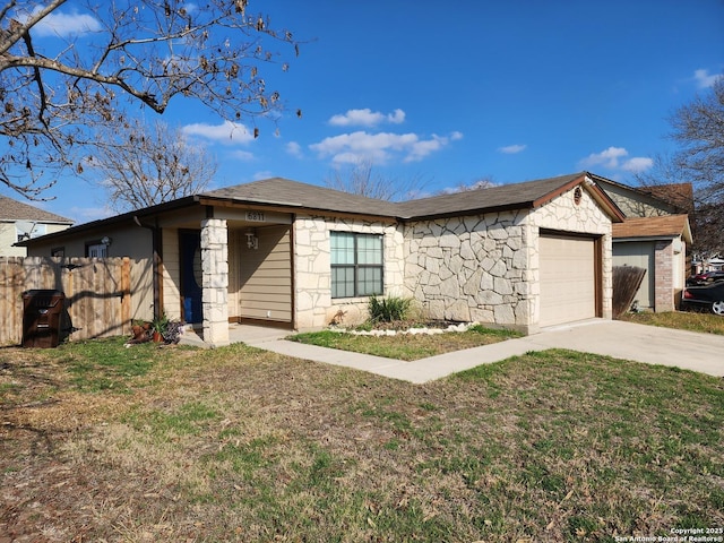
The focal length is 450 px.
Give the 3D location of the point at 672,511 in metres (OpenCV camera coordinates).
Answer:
(2.00, 1.55, 2.91)

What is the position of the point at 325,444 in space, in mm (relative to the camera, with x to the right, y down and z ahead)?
(-330, 1549, 4062)

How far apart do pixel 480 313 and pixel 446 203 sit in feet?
11.8

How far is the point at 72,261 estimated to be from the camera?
10320 mm

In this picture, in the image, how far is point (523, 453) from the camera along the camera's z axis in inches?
151

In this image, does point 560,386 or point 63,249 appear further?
point 63,249

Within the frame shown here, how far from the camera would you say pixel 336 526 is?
2.78m

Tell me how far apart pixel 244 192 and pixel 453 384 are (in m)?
6.41

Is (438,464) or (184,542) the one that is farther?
(438,464)

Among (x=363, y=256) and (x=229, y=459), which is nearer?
(x=229, y=459)

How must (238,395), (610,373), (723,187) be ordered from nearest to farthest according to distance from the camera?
(238,395)
(610,373)
(723,187)

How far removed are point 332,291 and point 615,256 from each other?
11312 mm

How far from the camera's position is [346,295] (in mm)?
11508

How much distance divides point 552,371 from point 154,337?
7.81 m

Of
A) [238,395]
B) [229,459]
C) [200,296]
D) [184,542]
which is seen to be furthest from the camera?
[200,296]

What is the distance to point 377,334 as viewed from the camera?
1011 cm

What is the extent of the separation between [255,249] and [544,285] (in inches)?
288

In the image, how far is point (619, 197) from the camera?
23.0m

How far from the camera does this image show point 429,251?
12.3m

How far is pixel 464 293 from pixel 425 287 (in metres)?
1.29

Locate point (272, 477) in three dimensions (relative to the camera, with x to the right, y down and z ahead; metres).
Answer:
(-0.68, 1.57, 3.43)

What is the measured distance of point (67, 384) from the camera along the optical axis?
6.30 meters

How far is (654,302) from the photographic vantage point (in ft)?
50.6
